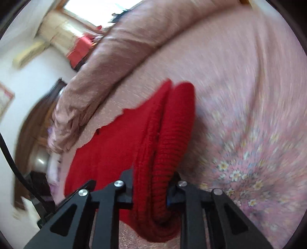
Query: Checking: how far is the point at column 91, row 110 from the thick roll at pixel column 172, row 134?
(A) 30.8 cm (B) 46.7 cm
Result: (B) 46.7 cm
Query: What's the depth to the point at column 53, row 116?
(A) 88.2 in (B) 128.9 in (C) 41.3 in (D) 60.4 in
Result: (C) 41.3 in
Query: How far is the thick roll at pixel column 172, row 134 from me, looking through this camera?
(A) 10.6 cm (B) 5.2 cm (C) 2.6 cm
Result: (A) 10.6 cm
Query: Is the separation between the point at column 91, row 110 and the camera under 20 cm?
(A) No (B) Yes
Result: (A) No
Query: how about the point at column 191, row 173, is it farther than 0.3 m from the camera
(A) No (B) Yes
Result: (A) No
